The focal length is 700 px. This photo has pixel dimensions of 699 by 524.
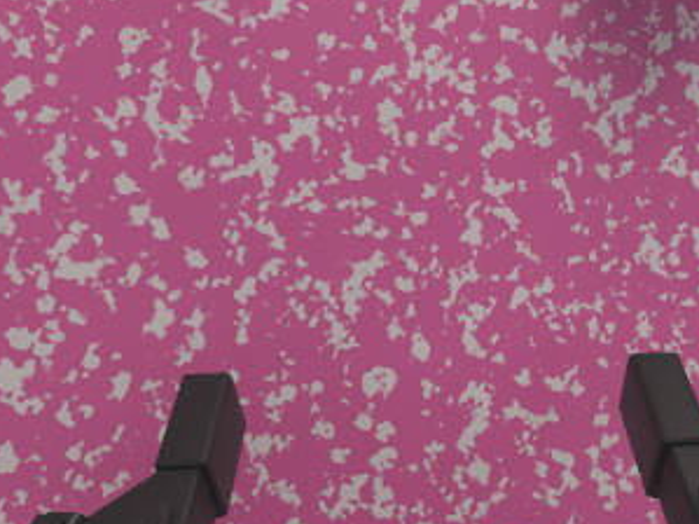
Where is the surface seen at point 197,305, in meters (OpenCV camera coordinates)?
(-0.032, 0.009, 0.154)

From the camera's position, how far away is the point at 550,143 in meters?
0.163

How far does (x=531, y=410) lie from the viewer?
161 millimetres

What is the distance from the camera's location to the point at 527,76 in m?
0.163

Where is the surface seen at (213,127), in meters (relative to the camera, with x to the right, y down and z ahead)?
(-0.029, -0.029, 0.155)

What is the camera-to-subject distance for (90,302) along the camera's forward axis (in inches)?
5.98

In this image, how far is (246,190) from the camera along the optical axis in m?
0.156

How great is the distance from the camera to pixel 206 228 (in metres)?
0.155

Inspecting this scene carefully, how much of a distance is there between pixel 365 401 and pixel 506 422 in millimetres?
33

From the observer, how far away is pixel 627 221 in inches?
6.49

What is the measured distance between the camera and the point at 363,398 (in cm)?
15.7

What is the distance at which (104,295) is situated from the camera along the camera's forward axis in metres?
0.152

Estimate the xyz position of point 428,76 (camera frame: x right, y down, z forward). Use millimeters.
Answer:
(18, -43, 161)
